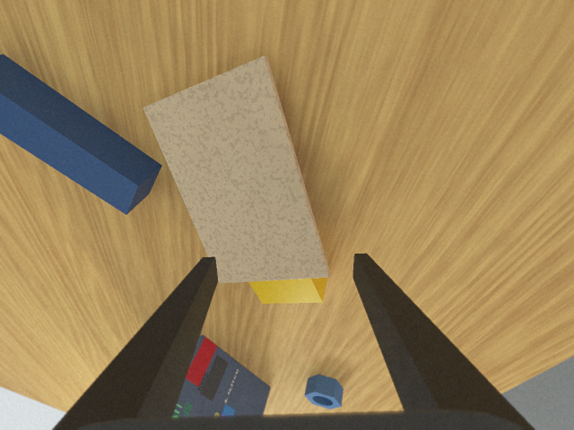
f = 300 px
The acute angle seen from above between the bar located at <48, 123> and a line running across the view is 35 deg.
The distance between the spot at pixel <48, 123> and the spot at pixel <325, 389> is 29.8 cm.
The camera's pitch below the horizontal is 48 deg.
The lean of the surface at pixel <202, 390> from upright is 0 deg.
